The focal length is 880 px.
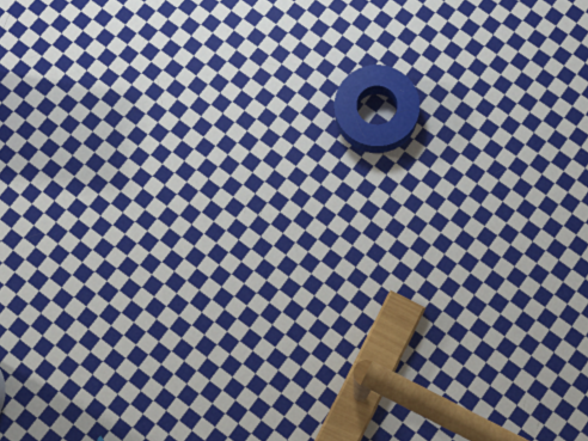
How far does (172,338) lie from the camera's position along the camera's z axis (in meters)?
0.671

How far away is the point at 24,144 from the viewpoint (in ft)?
2.341

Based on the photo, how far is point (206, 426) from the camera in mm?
655

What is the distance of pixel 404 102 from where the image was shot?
0.681 m

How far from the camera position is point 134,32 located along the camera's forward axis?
28.70 inches

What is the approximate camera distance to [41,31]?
2.409 feet
